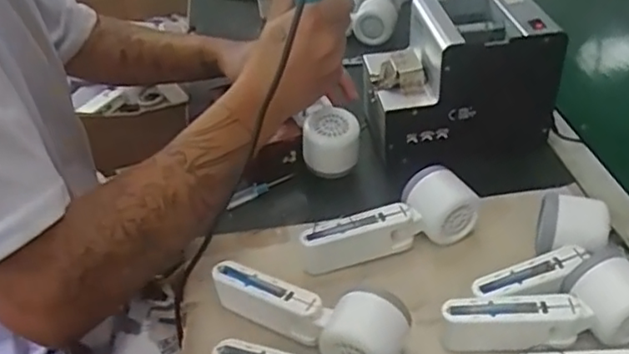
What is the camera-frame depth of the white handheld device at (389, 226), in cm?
57.6
